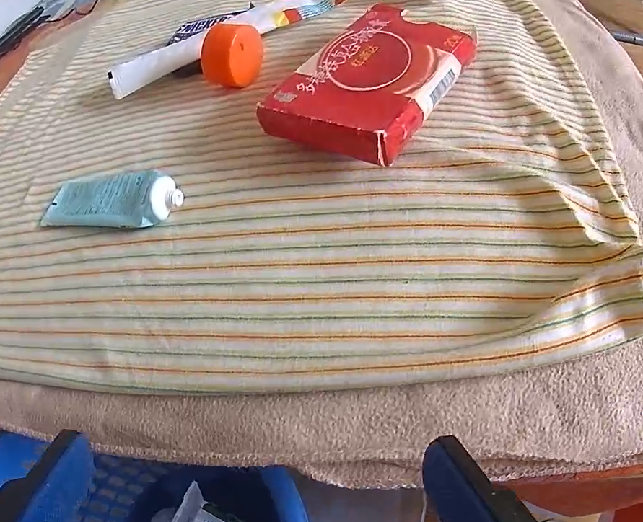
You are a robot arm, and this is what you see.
Operator: The surface at [543, 109] — depth? Measure in metres.
Robot: 0.233
Operator: The surface at [353, 301] — depth? Measure in metres.
Robot: 0.186
Operator: The surface at [495, 136] — depth? Measure in metres.
Robot: 0.228
